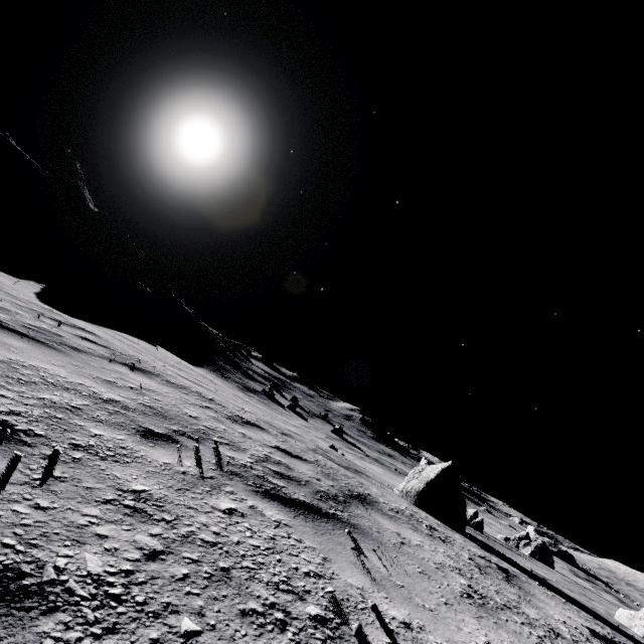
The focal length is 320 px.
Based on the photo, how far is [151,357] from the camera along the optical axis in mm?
8719

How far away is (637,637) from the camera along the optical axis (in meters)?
5.16

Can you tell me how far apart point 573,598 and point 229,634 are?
25.1 feet

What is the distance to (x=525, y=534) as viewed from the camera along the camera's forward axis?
62.4 ft

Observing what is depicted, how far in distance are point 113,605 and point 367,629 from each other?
45.2 inches

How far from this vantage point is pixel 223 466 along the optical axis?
2840 mm

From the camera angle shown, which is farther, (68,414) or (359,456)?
(359,456)

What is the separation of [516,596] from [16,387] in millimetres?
4985

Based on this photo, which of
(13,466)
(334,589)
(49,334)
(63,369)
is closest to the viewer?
(13,466)

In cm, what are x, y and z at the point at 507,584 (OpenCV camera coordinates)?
(213, 301, 370)

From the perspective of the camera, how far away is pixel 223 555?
61.0 inches

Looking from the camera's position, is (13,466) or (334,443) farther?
(334,443)

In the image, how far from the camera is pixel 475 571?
11.5 ft

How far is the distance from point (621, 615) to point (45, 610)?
9601 mm

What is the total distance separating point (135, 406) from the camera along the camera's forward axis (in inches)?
128

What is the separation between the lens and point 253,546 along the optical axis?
1750mm

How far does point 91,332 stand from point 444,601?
732 cm

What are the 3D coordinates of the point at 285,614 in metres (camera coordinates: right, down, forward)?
(-0.16, 1.24, 1.36)

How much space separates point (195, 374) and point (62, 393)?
28.8 ft

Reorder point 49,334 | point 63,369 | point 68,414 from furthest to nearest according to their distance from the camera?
1. point 49,334
2. point 63,369
3. point 68,414

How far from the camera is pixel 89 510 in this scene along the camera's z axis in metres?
1.42

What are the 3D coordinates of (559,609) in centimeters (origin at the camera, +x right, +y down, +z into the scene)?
(284, 343, 384)
